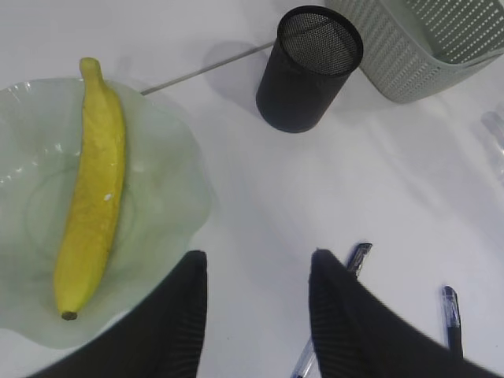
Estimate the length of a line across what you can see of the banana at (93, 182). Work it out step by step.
True size ≈ 17.6 cm
Edge pixels: (78, 310), (106, 85)
Apparent size = √((106 - 78)² + (310 - 85)²) = 227 px
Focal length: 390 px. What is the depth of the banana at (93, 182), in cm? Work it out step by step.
Depth = focal length × true size / apparent size = 390 × 17.6 / 227 = 30.2 cm
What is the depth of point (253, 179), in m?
0.40
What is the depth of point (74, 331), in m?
0.30
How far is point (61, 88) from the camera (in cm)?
32.9
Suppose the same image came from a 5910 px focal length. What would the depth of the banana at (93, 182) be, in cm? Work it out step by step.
Depth = focal length × true size / apparent size = 5910 × 17.6 / 227 = 458.2 cm
